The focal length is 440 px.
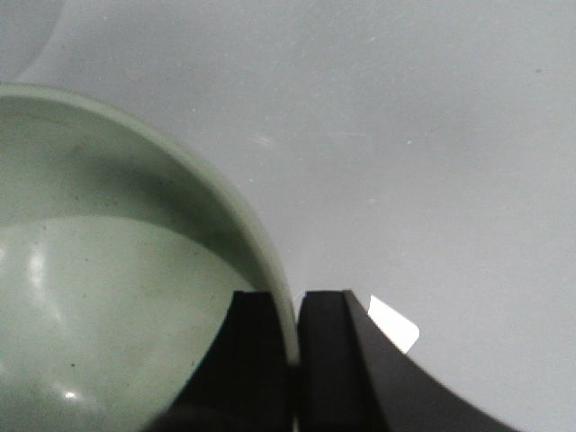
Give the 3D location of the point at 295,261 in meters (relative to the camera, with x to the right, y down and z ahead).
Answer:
(0.005, 0.025, 0.200)

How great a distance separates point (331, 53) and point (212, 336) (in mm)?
124

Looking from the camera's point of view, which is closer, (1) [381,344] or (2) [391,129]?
(1) [381,344]

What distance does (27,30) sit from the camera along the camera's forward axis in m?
0.20

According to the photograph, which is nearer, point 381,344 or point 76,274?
point 381,344

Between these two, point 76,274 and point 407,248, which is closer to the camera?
point 76,274

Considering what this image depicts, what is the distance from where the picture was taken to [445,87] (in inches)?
7.35

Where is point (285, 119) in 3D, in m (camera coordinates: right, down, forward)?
(0.000, -0.038, 0.193)

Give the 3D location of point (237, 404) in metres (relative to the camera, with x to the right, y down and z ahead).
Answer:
(-0.008, 0.033, 0.074)

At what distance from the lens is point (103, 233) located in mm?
159

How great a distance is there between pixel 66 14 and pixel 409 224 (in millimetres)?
177

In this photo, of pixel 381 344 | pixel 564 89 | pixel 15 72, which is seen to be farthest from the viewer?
pixel 15 72

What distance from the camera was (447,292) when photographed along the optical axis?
7.71 inches

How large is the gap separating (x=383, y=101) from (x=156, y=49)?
10.1 centimetres

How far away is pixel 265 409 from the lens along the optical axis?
73 millimetres

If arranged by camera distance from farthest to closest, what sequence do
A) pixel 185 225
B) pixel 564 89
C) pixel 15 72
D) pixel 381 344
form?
pixel 15 72 → pixel 564 89 → pixel 185 225 → pixel 381 344

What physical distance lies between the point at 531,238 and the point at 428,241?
42mm

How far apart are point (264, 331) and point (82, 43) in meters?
0.17

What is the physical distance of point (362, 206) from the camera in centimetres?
19.5

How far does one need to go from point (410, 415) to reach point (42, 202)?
0.14 m

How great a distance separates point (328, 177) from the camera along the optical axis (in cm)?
19.5

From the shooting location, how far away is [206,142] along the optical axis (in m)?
0.20

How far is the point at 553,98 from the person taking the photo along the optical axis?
18.3cm
